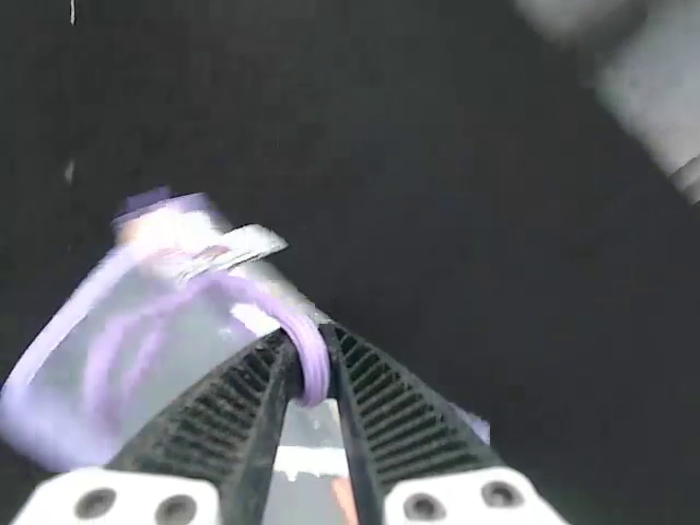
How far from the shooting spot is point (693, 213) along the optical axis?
1.166 feet

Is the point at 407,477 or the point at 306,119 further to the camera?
the point at 306,119

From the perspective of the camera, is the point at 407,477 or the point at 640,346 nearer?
the point at 407,477

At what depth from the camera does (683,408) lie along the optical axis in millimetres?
328

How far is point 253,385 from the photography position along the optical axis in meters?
0.11

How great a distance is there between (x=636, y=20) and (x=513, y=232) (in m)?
0.30

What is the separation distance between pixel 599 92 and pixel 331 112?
0.20 meters

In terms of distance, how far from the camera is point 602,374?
1.059ft

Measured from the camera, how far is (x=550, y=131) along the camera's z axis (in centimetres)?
34.8

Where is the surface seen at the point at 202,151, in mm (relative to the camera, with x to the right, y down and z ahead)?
(-86, -64, 303)

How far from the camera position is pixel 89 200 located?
287mm

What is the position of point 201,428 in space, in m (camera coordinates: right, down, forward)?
(-0.026, 0.032, 0.093)

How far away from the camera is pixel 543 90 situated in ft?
1.16

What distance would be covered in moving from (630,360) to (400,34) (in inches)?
10.54

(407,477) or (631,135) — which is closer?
(407,477)

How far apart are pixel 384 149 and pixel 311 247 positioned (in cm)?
8.3

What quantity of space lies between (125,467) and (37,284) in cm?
23.3

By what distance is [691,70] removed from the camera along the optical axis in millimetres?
468

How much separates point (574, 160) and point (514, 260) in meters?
0.09

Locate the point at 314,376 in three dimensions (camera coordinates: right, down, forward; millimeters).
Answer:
(-7, 30, 124)

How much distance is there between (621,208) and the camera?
0.35 meters
